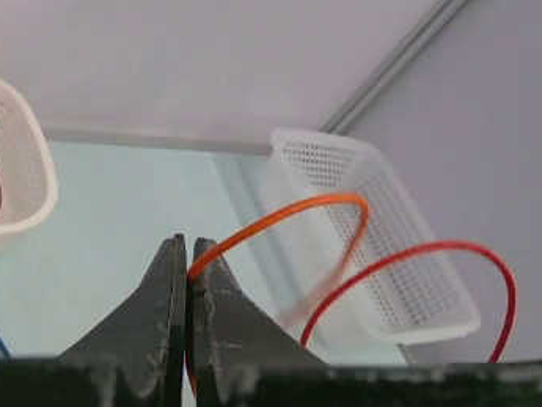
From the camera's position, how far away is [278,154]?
2.906ft

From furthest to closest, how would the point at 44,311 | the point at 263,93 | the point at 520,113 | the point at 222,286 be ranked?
the point at 263,93, the point at 520,113, the point at 44,311, the point at 222,286

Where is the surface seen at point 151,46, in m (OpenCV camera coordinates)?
(-0.154, -0.203, 0.774)

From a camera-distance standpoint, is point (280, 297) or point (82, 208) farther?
point (280, 297)

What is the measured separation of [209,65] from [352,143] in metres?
0.295

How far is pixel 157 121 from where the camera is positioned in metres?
0.908

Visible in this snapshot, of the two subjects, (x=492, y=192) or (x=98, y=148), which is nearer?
(x=98, y=148)

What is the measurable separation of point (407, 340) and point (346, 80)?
439 mm

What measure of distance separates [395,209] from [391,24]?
0.966 feet

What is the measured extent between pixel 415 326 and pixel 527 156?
0.296 meters

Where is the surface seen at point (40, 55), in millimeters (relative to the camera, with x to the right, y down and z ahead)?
(-279, -178, 708)

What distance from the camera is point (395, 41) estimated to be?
98.9cm

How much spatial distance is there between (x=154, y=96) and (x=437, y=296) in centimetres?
51.7

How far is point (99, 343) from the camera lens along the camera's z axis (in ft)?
0.274

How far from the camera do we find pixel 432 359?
3.258ft

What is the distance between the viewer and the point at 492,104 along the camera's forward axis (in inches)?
36.42

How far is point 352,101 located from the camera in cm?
107.9

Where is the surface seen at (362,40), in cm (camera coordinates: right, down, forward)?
(13.7, -25.0, 94.9)

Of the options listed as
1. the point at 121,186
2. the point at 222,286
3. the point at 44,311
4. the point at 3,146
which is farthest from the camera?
the point at 121,186

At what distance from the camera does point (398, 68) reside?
1.018 meters

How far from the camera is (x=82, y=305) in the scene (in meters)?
0.674

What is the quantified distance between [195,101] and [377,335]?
0.416 m
